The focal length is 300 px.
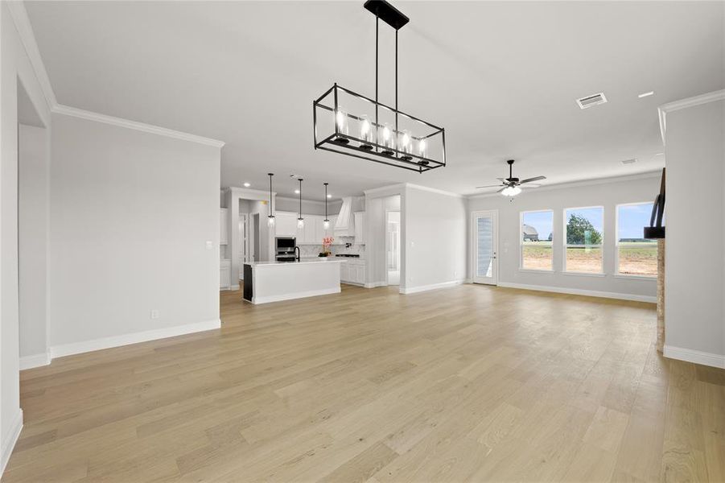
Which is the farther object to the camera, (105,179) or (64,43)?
(105,179)

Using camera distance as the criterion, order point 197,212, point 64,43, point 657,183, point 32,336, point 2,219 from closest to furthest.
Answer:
1. point 2,219
2. point 64,43
3. point 32,336
4. point 197,212
5. point 657,183

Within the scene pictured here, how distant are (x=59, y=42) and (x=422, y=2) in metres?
2.76

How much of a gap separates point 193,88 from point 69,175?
1.93m

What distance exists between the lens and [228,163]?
5.79m

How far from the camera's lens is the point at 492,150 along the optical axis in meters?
4.96

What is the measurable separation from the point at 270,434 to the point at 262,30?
2.89 metres

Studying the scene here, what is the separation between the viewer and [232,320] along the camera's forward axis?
503 cm

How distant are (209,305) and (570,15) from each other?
5099 mm

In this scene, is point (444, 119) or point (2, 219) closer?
point (2, 219)

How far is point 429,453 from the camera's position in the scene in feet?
6.18

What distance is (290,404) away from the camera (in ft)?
8.05

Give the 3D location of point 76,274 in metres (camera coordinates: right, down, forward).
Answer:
(-3.37, 0.38, 3.52)

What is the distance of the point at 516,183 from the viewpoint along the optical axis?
18.3 ft

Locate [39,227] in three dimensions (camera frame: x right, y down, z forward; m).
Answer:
(-3.49, -0.15, 3.24)

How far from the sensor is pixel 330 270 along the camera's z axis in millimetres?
7785

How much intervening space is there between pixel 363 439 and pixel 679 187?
4297mm

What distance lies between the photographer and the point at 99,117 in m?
3.63

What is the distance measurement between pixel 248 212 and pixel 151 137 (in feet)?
18.1

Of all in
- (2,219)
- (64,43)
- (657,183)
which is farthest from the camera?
(657,183)

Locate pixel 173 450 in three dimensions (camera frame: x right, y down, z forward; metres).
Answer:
(-1.21, 1.34, 1.92)

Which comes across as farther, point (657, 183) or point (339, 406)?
point (657, 183)

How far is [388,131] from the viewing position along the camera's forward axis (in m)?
2.37
